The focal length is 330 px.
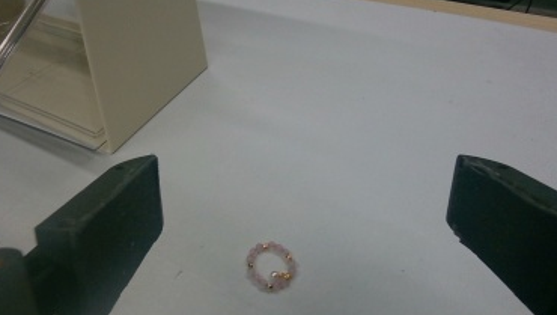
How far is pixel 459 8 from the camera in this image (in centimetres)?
38.0

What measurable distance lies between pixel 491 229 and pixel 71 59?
0.360 metres

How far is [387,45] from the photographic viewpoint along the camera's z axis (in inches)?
12.69

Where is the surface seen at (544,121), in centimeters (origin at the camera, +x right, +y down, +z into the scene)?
(20.1, -2.7, 24.8)

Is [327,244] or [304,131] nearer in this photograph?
[327,244]

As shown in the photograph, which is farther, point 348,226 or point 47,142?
point 47,142

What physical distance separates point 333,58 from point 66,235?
0.953ft

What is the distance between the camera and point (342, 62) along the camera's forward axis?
1.001ft

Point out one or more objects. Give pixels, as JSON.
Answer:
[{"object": "bead ring", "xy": [271, 267]}]

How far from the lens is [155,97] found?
0.838 ft

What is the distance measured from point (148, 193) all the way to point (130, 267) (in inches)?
0.72

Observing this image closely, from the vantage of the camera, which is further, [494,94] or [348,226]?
[494,94]

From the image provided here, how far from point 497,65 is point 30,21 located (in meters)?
0.354

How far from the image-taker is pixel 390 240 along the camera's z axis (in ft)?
0.605

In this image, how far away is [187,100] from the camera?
272mm

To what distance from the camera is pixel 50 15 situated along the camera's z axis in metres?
0.367

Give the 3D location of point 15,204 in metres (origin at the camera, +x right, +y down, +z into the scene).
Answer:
(-0.168, 0.030, 0.205)

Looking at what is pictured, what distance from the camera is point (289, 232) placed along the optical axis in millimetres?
189
